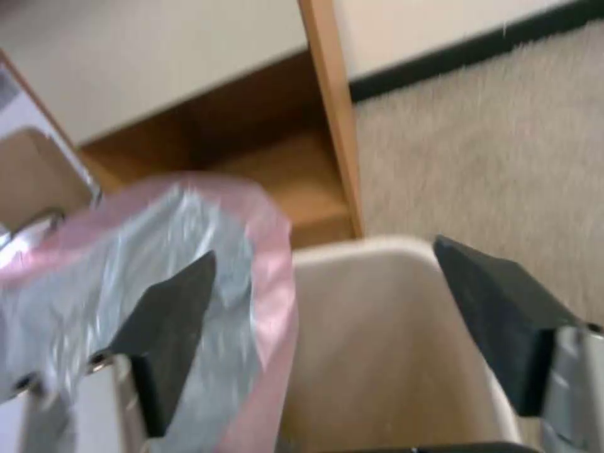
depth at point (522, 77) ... 25 inches.
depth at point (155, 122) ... 25 inches.
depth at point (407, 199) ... 23 inches.
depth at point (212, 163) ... 28 inches.
